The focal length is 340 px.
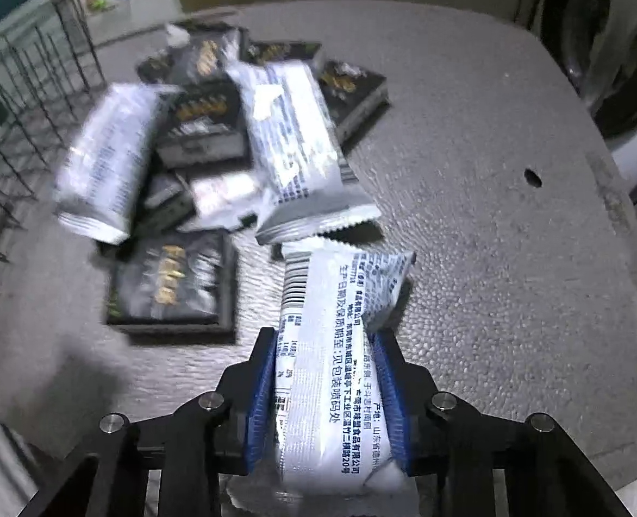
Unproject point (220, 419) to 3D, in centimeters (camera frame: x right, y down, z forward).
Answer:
(-2.4, 4.0, 7.4)

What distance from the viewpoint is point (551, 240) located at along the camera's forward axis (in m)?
0.157

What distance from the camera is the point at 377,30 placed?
0.256 m

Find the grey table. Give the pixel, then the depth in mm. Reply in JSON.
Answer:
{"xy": [514, 234], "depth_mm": 161}

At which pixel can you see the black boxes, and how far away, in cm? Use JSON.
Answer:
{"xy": [172, 283], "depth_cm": 13.8}

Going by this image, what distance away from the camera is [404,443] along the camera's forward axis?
69 mm

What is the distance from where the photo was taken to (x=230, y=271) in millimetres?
149

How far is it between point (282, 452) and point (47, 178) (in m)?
0.284

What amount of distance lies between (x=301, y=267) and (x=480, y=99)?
19.5 cm

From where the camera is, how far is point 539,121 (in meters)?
0.198

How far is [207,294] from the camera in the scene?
5.34 inches

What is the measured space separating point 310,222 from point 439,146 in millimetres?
103

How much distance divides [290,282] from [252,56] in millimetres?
185

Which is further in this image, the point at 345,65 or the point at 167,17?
the point at 167,17

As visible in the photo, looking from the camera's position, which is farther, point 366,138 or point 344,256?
point 366,138

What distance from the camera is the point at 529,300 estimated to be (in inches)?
5.69

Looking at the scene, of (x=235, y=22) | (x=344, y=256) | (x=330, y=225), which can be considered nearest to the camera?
(x=344, y=256)

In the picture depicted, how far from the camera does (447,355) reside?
138 mm

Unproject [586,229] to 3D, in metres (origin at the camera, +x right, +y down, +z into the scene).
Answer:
(0.166, -0.017, 0.158)
